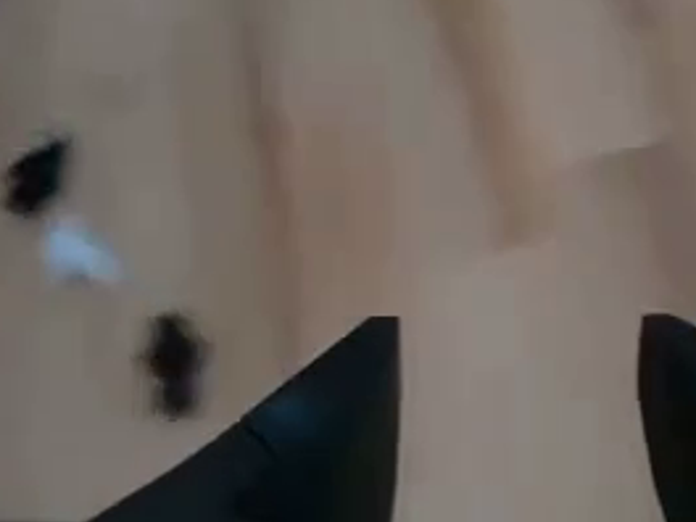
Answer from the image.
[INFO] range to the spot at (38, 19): 38.7 cm
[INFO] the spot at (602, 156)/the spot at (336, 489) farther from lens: the spot at (602, 156)
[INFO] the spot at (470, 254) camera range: 29.0 cm
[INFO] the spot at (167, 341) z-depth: 30.2 cm
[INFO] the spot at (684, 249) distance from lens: 27.2 cm
